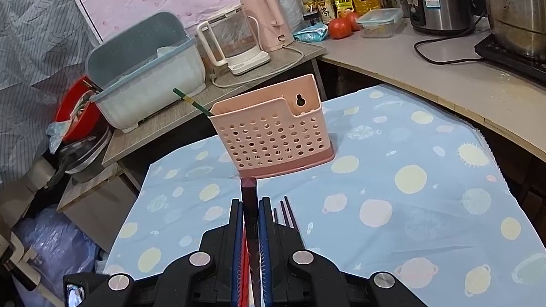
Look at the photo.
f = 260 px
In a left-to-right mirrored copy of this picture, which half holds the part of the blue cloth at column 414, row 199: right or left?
left
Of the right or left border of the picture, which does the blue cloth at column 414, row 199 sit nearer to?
right
